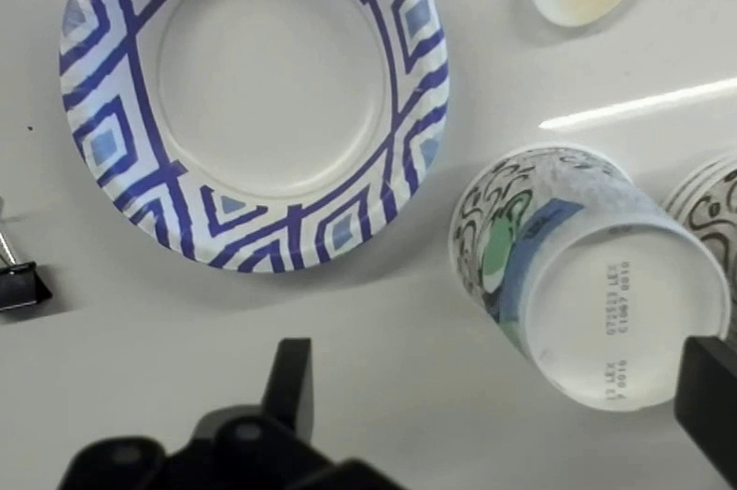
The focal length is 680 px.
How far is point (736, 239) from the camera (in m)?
0.251
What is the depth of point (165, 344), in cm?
33.2
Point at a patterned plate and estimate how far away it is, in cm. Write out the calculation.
Location: (257, 61)
Edges: (63, 103), (446, 103)
Size in pixels = 446 − 63 = 383 px
Physical size ≈ 14.9 cm
Depth = focal length × physical size ÷ size in pixels = 680 × 14.9 ÷ 383 = 26.5 cm
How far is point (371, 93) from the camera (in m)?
0.293
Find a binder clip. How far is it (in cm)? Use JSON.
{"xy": [7, 287], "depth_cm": 31.4}
